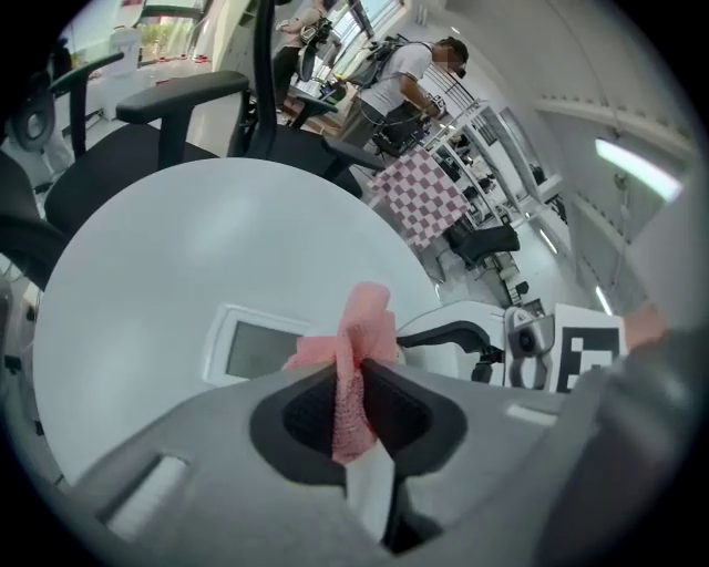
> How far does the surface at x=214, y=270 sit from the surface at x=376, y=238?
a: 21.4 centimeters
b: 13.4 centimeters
a
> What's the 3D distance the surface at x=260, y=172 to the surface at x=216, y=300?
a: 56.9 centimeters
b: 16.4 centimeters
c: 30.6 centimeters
b
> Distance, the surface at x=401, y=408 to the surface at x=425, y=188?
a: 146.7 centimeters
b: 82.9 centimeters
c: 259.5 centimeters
a
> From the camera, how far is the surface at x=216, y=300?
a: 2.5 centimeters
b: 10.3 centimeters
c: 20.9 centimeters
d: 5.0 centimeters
b
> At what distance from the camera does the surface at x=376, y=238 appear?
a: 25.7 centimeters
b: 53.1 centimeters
a
